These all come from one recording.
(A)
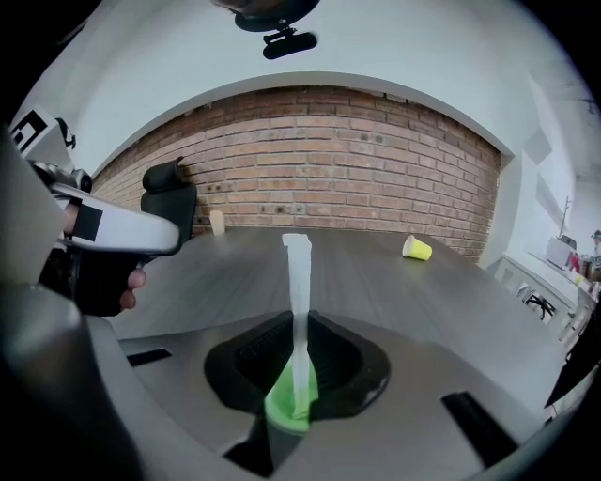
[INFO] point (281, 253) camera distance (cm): 43.4
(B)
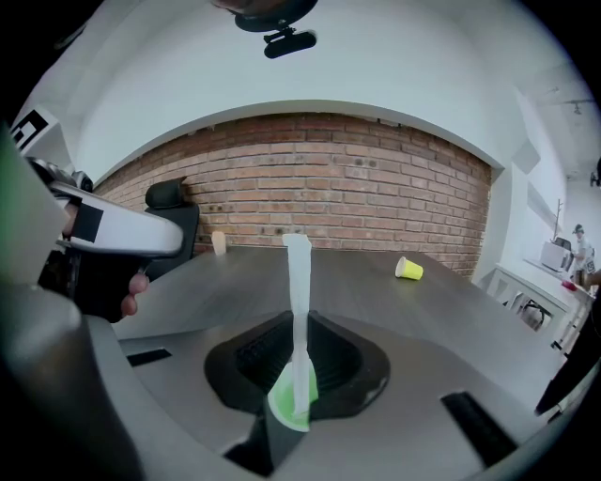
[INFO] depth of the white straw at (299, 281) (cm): 10.5
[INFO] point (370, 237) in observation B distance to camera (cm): 67.9
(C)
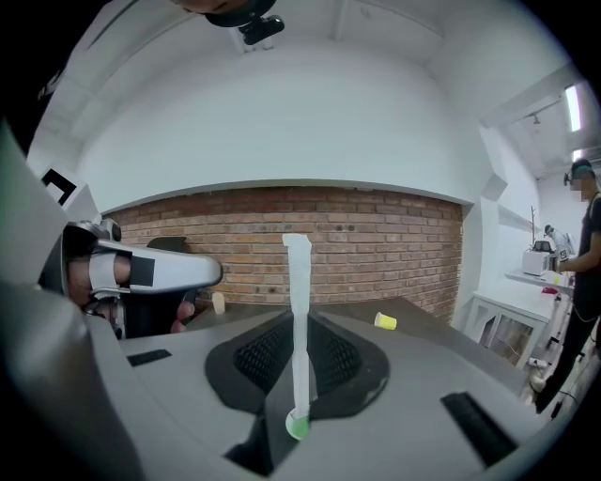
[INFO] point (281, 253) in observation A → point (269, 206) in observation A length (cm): 32.0
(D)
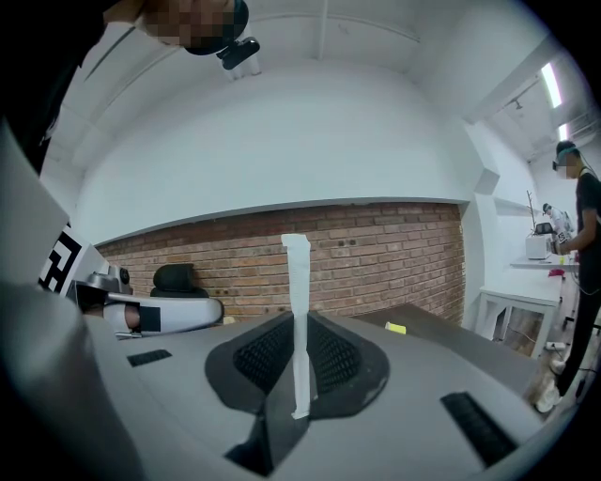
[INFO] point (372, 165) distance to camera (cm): 70.3
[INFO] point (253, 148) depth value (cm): 70.9
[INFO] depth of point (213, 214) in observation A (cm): 56.0
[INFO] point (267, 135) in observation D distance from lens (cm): 71.7
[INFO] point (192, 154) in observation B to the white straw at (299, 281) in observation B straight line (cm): 97.3
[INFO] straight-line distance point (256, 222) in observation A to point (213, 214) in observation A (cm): 21.0
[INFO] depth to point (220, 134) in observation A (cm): 55.2
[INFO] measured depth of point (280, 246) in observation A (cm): 47.9
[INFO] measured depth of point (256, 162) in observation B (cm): 62.5
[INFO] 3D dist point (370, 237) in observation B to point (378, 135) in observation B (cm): 50.8
